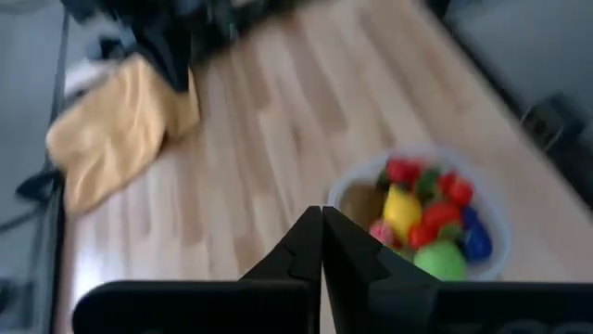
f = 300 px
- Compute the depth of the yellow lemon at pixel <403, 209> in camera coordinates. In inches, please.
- about 12.7 inches
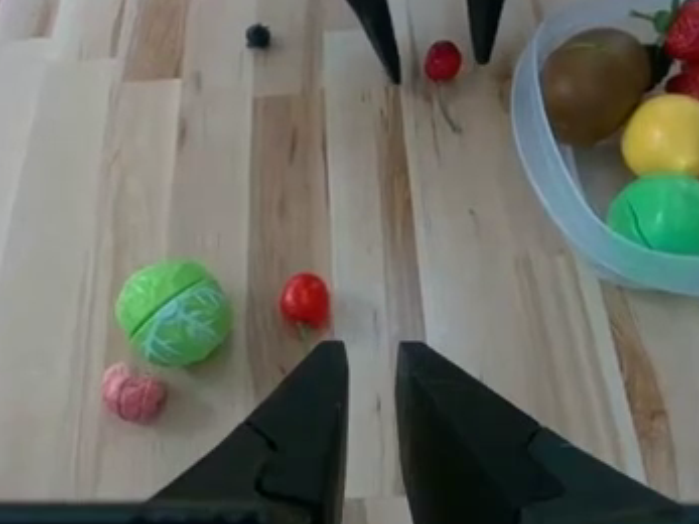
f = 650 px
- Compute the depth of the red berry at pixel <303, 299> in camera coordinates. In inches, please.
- about 11.8 inches
